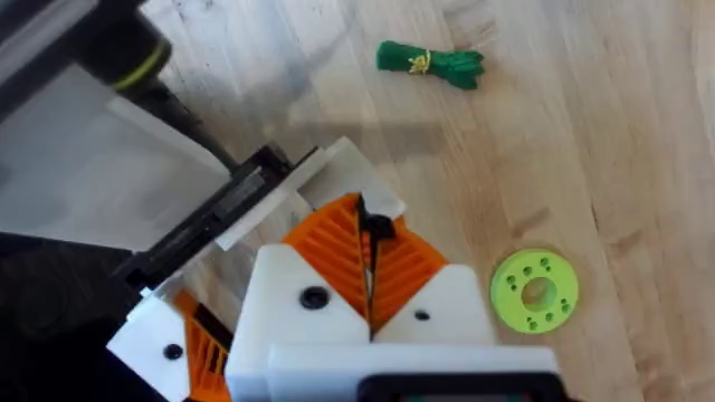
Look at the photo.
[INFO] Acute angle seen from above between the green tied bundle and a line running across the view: 4°
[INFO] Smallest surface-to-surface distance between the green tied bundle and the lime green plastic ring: 16.7 cm
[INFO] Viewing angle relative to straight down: 11°
